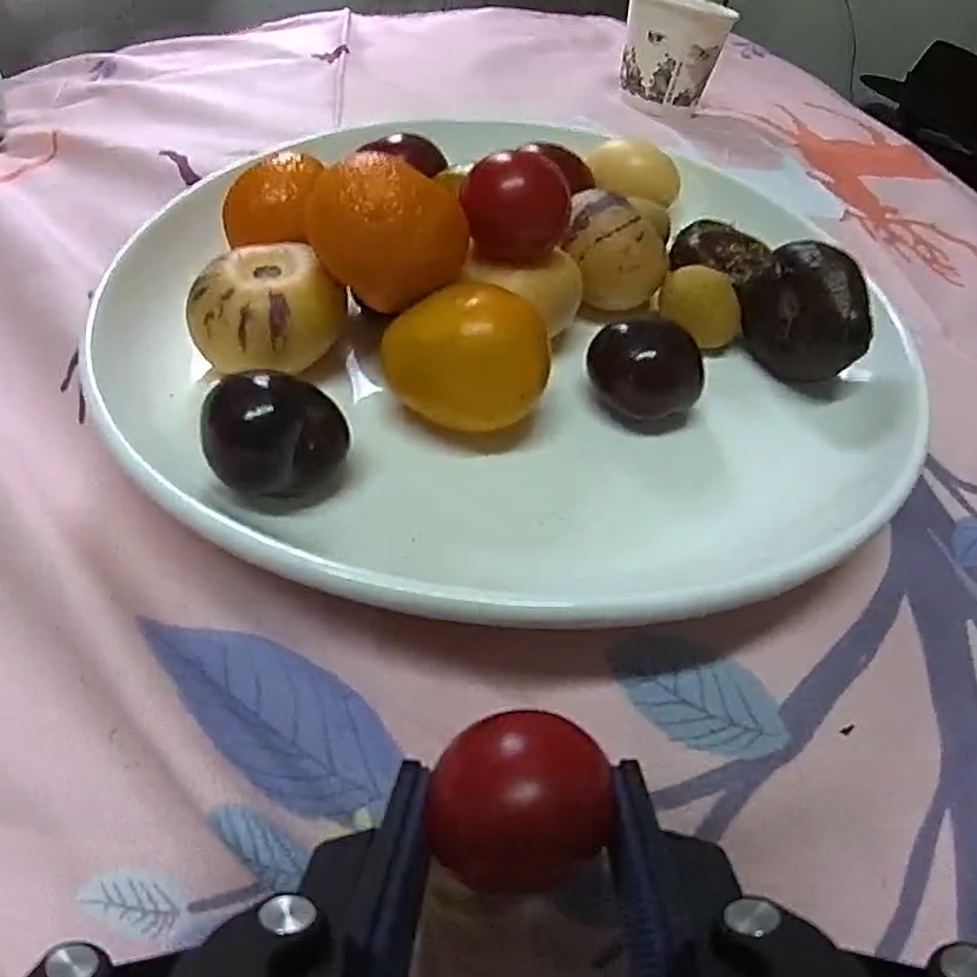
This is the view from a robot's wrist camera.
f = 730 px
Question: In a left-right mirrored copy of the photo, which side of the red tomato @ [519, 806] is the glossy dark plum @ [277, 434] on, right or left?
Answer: Right

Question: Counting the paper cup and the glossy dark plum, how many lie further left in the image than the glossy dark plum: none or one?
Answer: None

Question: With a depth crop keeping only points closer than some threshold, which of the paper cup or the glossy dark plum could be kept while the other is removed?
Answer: The glossy dark plum

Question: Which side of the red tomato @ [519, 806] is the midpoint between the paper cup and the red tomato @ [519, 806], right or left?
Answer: Right

